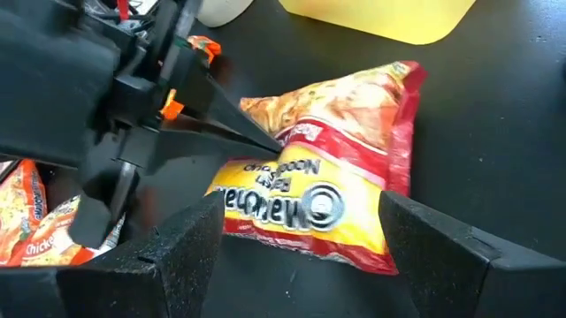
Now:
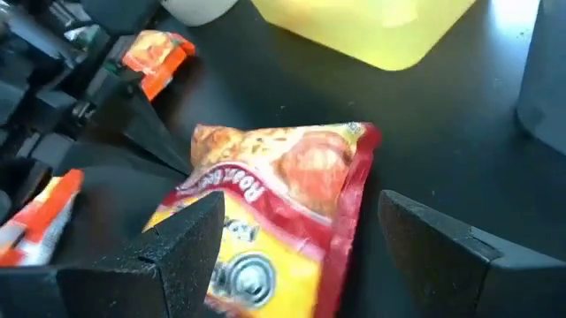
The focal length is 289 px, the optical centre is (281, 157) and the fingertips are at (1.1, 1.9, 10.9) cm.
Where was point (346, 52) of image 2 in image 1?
[371, 32]
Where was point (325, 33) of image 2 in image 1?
[347, 17]
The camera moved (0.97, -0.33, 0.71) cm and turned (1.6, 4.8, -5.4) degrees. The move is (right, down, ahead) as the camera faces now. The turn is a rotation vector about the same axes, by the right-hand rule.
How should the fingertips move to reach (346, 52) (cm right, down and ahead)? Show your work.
In image 1: (371, 32)
Lens distortion: small
With the camera's turn undone = (371, 32) rotated by (-1.6, -4.8, 5.4) degrees = (355, 52)
Shift in x = 355 - 346 = 9 px, too small to triangulate
Depth ≈ 21.8 cm
Right of the camera = (x - centre x) * depth / focal length = (346 - 281) * 21.8 / 289 = 4.9 cm
Down from the camera = (y - centre y) * depth / focal length = (52 - 157) * 21.8 / 289 = -7.9 cm
From the fingertips = (right, down, depth) - fingertips = (4.9, -7.9, 21.8) - (1.1, 1.9, 10.9) = (3.8, -9.8, 10.9) cm
Between the fingers? no
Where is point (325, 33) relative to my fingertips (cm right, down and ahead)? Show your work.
In image 1: (347, 17)
Lens distortion: small, but there's too little parallax to triangulate reliably
Depth ≈ 21.7 cm
Right of the camera = (x - centre x) * depth / focal length = (325 - 281) * 21.7 / 289 = 3.3 cm
Down from the camera = (y - centre y) * depth / focal length = (33 - 157) * 21.7 / 289 = -9.3 cm
From the fingertips = (right, down, depth) - fingertips = (3.3, -9.3, 21.7) - (1.1, 1.9, 10.9) = (2.2, -11.2, 10.8) cm
Between the fingers? no
